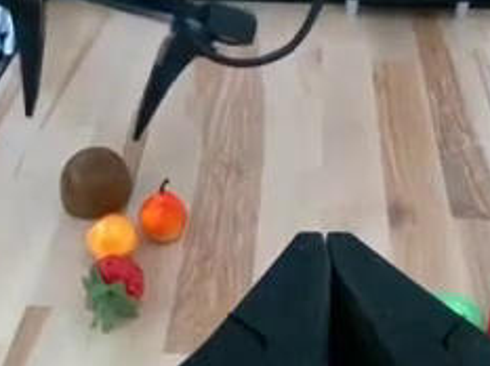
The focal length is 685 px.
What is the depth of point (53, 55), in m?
0.62
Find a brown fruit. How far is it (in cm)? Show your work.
Location: (93, 179)
Opposite edges: (59, 183), (131, 183)
Apparent size = 131 - 59 = 72 px
Physical size ≈ 4.7 cm
Depth = focal length × physical size / apparent size = 685 × 4.7 / 72 = 44.7 cm
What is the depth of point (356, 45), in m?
0.63
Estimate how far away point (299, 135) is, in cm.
53.0
